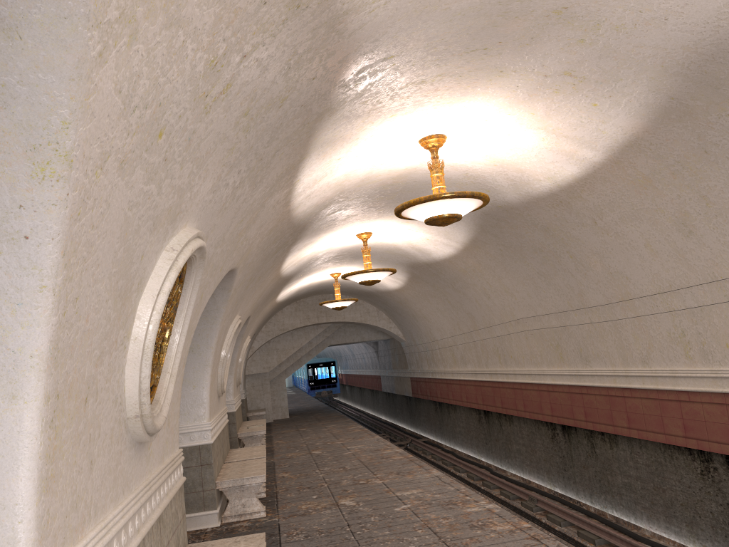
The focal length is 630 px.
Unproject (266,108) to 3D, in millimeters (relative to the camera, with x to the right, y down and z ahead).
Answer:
(-560, -943, 3614)

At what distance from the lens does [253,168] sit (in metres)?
4.35

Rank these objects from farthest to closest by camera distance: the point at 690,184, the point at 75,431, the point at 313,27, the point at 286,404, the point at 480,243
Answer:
the point at 286,404
the point at 480,243
the point at 690,184
the point at 313,27
the point at 75,431

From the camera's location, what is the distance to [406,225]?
10.9 m

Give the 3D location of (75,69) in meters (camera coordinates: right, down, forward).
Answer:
(-0.72, -0.51, 1.58)

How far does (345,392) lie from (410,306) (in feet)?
80.3

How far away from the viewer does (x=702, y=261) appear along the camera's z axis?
6.60 metres

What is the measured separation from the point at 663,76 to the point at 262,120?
3.31 meters

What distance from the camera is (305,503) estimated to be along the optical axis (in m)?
8.28

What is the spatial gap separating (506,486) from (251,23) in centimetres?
1097

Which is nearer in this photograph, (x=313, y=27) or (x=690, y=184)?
(x=313, y=27)

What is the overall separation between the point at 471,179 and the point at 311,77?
464 centimetres

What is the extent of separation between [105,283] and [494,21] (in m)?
3.31

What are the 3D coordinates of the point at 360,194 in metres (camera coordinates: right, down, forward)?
(-0.05, -1.06, 8.48)

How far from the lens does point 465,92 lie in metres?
5.63

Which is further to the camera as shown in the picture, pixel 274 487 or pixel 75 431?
pixel 274 487

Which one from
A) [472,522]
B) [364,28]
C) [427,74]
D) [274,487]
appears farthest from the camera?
[274,487]

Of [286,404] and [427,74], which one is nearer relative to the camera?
[427,74]

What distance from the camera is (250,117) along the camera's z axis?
11.4ft

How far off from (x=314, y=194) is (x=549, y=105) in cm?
271

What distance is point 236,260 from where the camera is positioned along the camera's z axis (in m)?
6.29

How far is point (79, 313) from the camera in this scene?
216cm

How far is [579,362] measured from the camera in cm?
990
